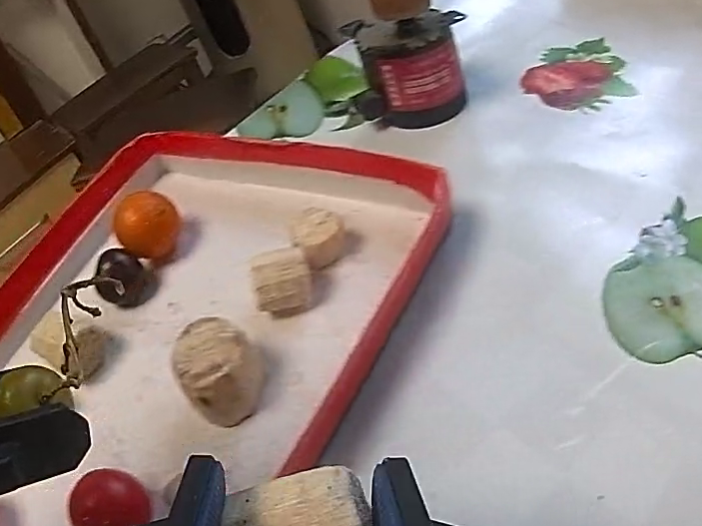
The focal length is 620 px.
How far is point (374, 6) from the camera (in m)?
0.301
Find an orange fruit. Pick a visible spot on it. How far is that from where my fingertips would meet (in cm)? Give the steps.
Where the fingertips would meet: at (298, 486), depth ~ 12.9 cm
Orange fruit: at (147, 222), depth ~ 30.4 cm
Ahead = object depth - fingertip depth = 30.4 - 12.9 = 17.5 cm
Right of the fingertips ~ -7.5 cm
Down from the fingertips ~ -8.5 cm
Distance = sqrt(ahead**2 + right**2 + down**2) = sqrt(17.5**2 + (-7.5)**2 + (-8.5)**2) = 20.9 cm
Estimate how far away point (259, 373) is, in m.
0.246
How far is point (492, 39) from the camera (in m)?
0.388
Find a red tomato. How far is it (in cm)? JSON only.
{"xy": [108, 501], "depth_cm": 20.9}
